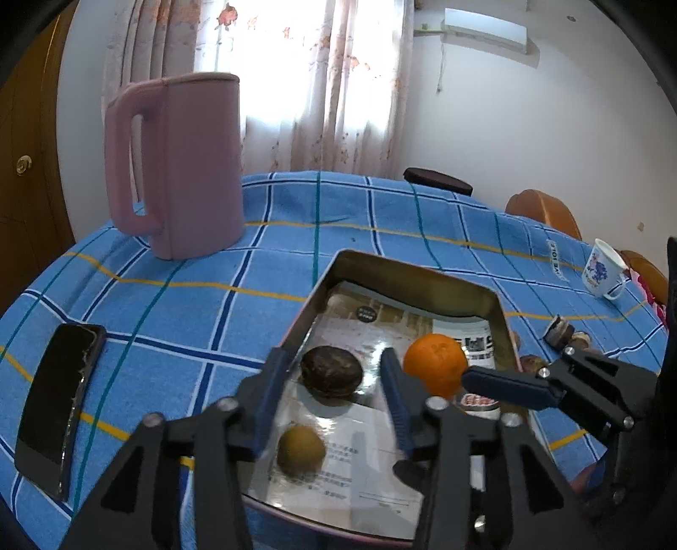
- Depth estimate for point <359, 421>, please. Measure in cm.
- Seen from the camera, point <359, 421> lies at a depth of 14.3 centimetres.
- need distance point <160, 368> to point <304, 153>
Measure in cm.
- Measured in 3D, the distance from point <160, 368> to point <304, 153> is 132.6 centimetres.
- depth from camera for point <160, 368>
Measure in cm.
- The estimated depth of point <160, 368> from the camera is 15.0 centimetres.
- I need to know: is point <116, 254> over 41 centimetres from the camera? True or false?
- false
